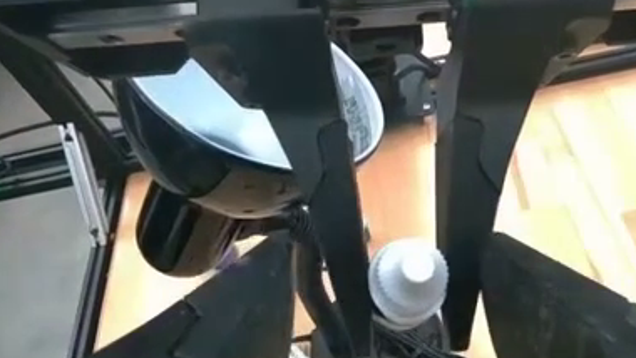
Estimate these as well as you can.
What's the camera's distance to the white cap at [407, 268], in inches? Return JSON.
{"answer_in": 4.5}
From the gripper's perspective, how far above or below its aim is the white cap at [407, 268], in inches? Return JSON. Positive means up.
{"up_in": -0.1}
